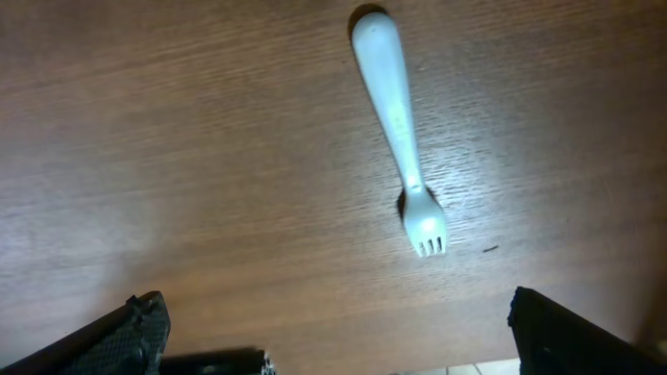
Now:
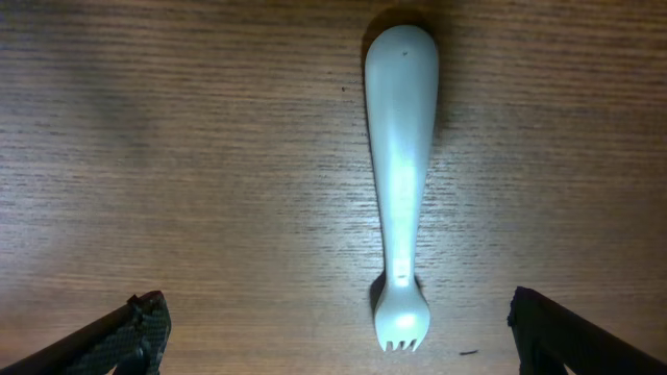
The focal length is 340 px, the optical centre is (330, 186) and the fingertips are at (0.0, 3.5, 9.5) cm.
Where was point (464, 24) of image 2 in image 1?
[408, 3]
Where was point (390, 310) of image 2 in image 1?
[413, 216]
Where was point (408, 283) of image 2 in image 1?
[421, 192]
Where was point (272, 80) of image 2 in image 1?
[301, 67]
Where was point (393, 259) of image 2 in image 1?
[405, 175]
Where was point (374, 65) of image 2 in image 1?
[357, 43]
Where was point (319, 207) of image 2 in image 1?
[347, 147]
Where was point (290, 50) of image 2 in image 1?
[306, 46]
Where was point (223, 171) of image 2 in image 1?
[280, 134]
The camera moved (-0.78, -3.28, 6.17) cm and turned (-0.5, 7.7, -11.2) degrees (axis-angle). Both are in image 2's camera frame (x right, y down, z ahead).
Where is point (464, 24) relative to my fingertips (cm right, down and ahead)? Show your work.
Same point in image 1: (408, 3)
Lens distortion: small
Corrected for the turn = (408, 3) rotated by (0.5, -7.7, 11.2) degrees = (395, 18)
Disparity in x = 395 - 464 = -69 px
Pixels from centre = 395 - 330 = 65 px
Depth = (focal length * move right - pixels from centre * move ahead) / disparity = (340 * (-0.78) - 65 * 6.17) / (-69) = (-265.2 - 401.05) / (-69) = -666.25 / (-69) = 9.7 cm
Right of the camera = (x - centre x) * depth / focal length = (464 - 330) * 9.7 / 340 = 3.8 cm
Down from the camera = (y - centre y) * depth / focal length = (24 - 186) * 9.7 / 340 = -4.6 cm
From the fingertips = (right, down, depth) - fingertips = (3.8, -4.6, 9.7) - (0.0, 3.5, 9.5) = (3.8, -8.1, 0.2) cm
Would closing now pinch that exact spot? no
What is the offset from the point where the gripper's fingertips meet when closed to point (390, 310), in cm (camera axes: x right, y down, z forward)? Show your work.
Same point in image 1: (413, 216)
Lens distortion: small
Corrected for the turn = (413, 216) rotated by (0.5, -7.7, 11.2) degrees = (359, 223)
Disparity in y = 223 - 310 = -87 px
Pixels from centre = 223 - 186 = 37 px
Depth = (focal length * move down - pixels from centre * move ahead) / disparity = (340 * (-3.28) - 37 * 6.17) / (-87) = (-1115.2 - 228.29) / (-87) = -1343.49 / (-87) = 15.4 cm
Right of the camera = (x - centre x) * depth / focal length = (390 - 330) * 15.4 / 340 = 2.7 cm
Down from the camera = (y - centre y) * depth / focal length = (310 - 186) * 15.4 / 340 = 5.6 cm
From the fingertips = (right, down, depth) - fingertips = (2.7, 5.6, 15.4) - (0.0, 3.5, 9.5) = (2.7, 2.1, 5.9) cm
Would closing now pinch that exact spot? no
